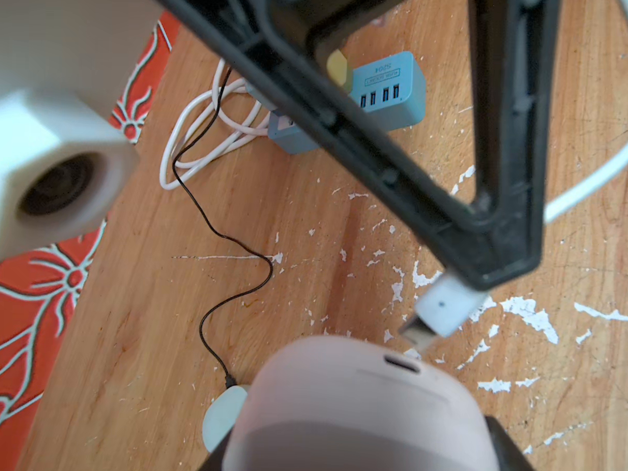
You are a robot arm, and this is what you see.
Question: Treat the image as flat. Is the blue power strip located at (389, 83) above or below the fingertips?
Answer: Above

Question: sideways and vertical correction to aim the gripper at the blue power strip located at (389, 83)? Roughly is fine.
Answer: Right: 0.02 metres, up: 0.06 metres

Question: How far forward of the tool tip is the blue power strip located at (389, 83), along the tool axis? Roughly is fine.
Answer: 0.26 metres

